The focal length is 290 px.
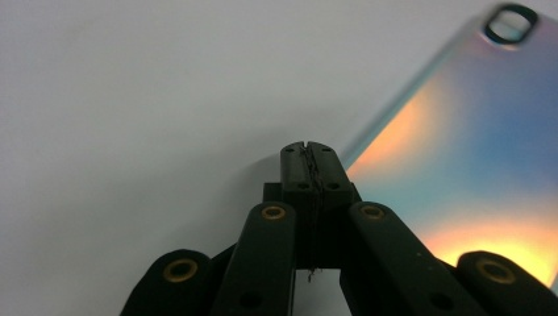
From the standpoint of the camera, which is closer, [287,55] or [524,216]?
[524,216]

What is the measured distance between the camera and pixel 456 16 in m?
0.150

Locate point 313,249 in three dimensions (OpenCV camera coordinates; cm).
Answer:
(1.0, 2.5, 7.9)

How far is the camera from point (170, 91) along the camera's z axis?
12.8cm

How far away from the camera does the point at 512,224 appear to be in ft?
0.343

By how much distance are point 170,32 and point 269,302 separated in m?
0.141

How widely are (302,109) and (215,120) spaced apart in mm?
38

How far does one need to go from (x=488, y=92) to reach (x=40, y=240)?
0.630 feet

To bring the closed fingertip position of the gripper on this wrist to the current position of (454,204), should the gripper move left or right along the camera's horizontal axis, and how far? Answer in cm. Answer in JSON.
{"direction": "right", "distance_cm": 5.7}

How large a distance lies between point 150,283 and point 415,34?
0.156 meters

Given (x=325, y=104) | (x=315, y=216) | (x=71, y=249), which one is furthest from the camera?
(x=325, y=104)

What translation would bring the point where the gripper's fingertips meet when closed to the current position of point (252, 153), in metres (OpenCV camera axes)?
(-0.020, -0.010, 0.002)

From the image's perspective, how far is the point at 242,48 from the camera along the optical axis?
5.47 inches

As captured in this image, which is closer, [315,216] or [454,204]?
[315,216]

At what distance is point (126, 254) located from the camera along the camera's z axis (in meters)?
0.099

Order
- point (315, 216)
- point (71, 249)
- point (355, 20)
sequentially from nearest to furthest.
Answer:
1. point (315, 216)
2. point (71, 249)
3. point (355, 20)

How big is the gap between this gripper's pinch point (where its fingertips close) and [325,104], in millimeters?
35

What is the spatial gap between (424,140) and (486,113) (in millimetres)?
33

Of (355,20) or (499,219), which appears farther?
(355,20)

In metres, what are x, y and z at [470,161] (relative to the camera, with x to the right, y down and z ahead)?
(0.077, 0.001, 0.115)

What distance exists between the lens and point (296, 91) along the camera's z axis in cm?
12.8

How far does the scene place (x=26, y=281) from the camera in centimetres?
9.5

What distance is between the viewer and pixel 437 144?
0.387 ft

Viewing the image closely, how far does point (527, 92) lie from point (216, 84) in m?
0.142

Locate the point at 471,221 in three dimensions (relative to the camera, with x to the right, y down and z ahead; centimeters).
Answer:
(7.1, 2.3, 10.5)

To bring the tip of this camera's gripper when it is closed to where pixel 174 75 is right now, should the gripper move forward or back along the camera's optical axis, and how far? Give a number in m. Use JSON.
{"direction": "forward", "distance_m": 0.018}

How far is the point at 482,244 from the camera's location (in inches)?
3.97
